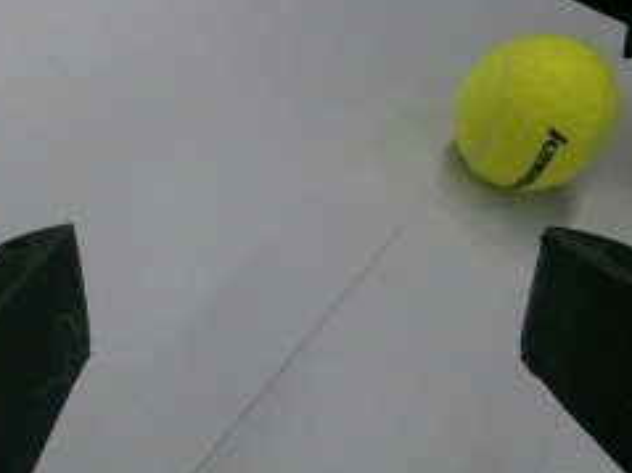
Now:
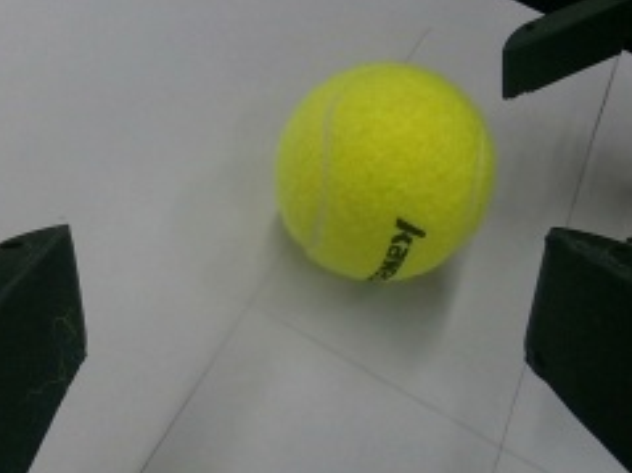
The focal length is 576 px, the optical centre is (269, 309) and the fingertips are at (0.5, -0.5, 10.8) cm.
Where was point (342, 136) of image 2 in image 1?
[516, 72]
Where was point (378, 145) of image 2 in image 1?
[542, 77]
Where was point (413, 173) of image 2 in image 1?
[565, 96]
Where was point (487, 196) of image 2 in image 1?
[613, 124]
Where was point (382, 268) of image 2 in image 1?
[531, 170]
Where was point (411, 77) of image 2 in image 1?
[567, 39]
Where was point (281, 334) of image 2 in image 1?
[448, 218]
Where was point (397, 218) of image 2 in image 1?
[550, 127]
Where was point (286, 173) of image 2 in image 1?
[470, 100]
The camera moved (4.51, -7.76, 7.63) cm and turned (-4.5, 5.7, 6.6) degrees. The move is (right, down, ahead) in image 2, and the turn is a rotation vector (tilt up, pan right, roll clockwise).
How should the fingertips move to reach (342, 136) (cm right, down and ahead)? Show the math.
Same point in image 1: (516, 72)
Lens distortion: small
With the camera's turn undone = (516, 72) rotated by (4.5, -5.7, -6.6) degrees = (428, 3)
Parallax in y = 3 - 136 = -133 px
Pixels from centre = 3 - 309 = -306 px
Depth = (focal length × move down - pixels from centre × move ahead) / parallax = (576 × (-7.76) - (-306) × 7.63) / (-133) = (-4469.76 - (-2334.78)) / (-133) = -2134.98 / (-133) = 16.1 cm
Right of the camera = (x - centre x) × depth / focal length = (342 - 269) × 16.1 / 576 = 2.0 cm
Down from the camera = (y - centre y) × depth / focal length = (136 - 309) × 16.1 / 576 = -4.8 cm
From the fingertips = (right, down, depth) - fingertips = (2.0, -4.8, 16.1) - (0.5, -0.5, 10.8) = (1.5, -4.3, 5.3) cm
Between the fingers? no
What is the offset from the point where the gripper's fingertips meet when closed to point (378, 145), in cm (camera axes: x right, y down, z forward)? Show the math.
Same point in image 1: (542, 77)
Lens distortion: small
With the camera's turn undone = (542, 77) rotated by (4.5, -5.7, -6.6) degrees = (453, 6)
Parallax in y = 6 - 145 = -139 px
Pixels from centre = 6 - 309 = -303 px
Depth = (focal length × move down - pixels from centre × move ahead) / parallax = (576 × (-7.76) - (-303) × 7.63) / (-139) = (-4469.76 - (-2311.89)) / (-139) = -2157.87 / (-139) = 15.5 cm
Right of the camera = (x - centre x) × depth / focal length = (378 - 269) × 15.5 / 576 = 2.9 cm
Down from the camera = (y - centre y) × depth / focal length = (145 - 309) × 15.5 / 576 = -4.4 cm
From the fingertips = (right, down, depth) - fingertips = (2.9, -4.4, 15.5) - (0.5, -0.5, 10.8) = (2.4, -3.9, 4.7) cm
Between the fingers? no
